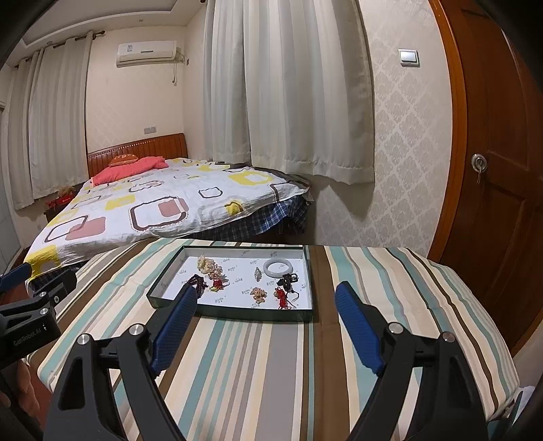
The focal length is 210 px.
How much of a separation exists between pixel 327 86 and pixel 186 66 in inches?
95.33

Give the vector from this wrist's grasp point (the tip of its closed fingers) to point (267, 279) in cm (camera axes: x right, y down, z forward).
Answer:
(0.5, 6.9, 33.5)

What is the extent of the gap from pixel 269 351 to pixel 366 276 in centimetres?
29.0

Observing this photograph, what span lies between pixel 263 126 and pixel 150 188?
0.789 meters

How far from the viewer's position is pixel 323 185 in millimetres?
1058

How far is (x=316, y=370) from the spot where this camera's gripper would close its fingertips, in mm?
228

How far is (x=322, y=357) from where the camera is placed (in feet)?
0.916

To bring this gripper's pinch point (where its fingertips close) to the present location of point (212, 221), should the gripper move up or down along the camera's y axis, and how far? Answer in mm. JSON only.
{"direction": "up", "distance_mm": 83}

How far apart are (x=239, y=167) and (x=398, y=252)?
123.7cm

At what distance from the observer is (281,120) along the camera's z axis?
0.969 metres

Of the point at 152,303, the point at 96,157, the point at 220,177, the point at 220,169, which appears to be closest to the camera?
the point at 152,303

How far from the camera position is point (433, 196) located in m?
0.616

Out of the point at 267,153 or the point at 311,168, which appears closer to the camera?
the point at 311,168

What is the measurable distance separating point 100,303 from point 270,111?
1.164 m

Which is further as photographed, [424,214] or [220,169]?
[220,169]

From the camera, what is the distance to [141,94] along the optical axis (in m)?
1.906

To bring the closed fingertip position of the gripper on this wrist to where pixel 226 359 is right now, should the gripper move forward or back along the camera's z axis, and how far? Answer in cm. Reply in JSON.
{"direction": "forward", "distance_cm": 15.4}

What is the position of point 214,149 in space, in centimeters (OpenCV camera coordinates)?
(-41.7, -69.8, 161.1)

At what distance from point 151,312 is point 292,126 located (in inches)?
38.82

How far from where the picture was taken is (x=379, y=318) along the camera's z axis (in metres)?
0.077

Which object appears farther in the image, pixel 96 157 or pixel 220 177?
pixel 96 157

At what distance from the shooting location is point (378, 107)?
66.9 centimetres

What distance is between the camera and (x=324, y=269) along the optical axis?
1.590ft

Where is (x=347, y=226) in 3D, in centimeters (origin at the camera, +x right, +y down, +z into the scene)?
(43.1, -3.3, 102.2)

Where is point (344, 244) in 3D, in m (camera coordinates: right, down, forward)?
(0.433, 0.065, 1.075)

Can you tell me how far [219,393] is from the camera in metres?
0.227

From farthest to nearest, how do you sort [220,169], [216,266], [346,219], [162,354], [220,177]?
[220,169], [220,177], [346,219], [216,266], [162,354]
